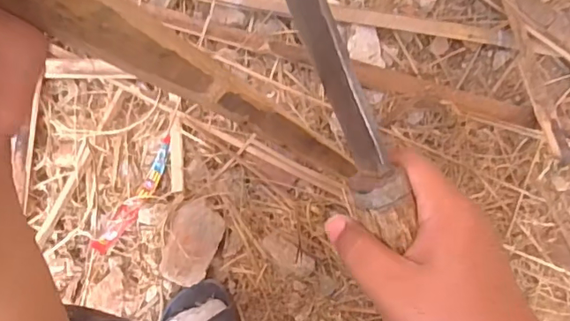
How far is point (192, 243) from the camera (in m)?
0.64
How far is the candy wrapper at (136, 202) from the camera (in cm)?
70.8
